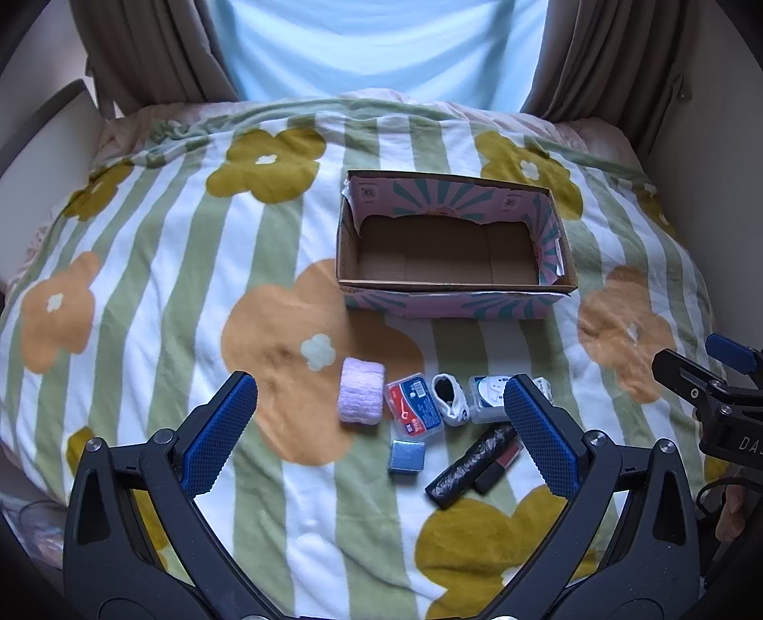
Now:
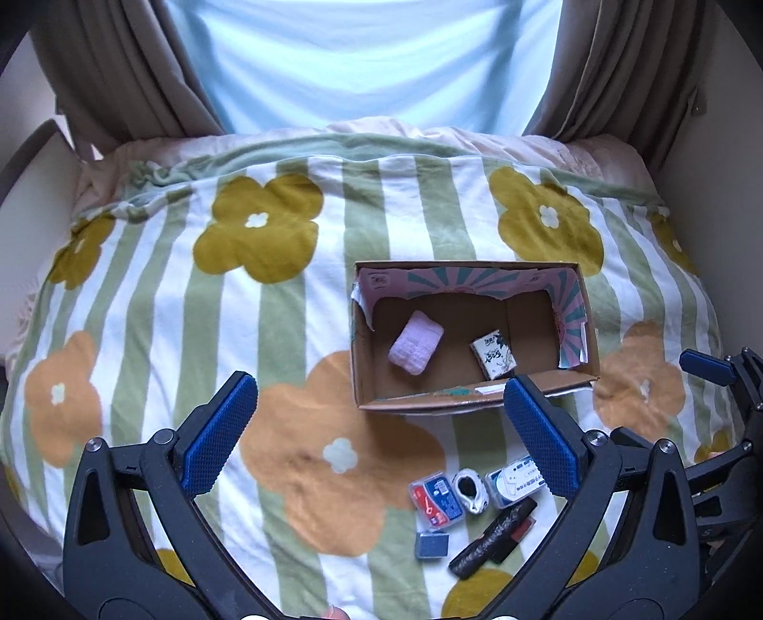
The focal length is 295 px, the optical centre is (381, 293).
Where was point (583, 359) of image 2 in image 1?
[560, 272]
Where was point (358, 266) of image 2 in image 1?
[350, 173]
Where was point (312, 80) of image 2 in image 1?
[324, 60]
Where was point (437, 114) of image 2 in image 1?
[437, 95]
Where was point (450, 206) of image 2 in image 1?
[439, 156]
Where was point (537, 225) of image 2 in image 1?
[517, 175]
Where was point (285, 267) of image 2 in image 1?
[287, 191]
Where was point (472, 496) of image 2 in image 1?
[450, 401]
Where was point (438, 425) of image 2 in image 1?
[417, 330]
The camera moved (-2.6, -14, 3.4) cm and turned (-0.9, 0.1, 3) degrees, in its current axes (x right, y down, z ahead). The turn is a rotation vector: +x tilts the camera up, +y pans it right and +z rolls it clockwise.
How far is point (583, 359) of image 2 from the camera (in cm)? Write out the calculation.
Match in image 1: (560, 272)
Lens distortion: too large to triangulate
Depth by eye ~ 33.3 cm
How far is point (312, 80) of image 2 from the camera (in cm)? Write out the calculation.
Match in image 1: (324, 60)
Lens distortion: too large to triangulate
Depth by eye ~ 70.8 cm
